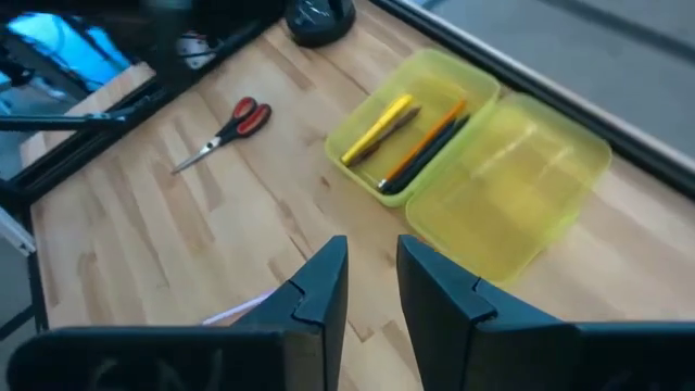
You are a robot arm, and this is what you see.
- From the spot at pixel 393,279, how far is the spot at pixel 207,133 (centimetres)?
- 40.6 centimetres
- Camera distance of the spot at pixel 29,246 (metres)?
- 0.589 metres
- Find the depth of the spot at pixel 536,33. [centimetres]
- 157.0 centimetres
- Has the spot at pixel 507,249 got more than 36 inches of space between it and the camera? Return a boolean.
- False
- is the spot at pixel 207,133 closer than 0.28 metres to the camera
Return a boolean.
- False
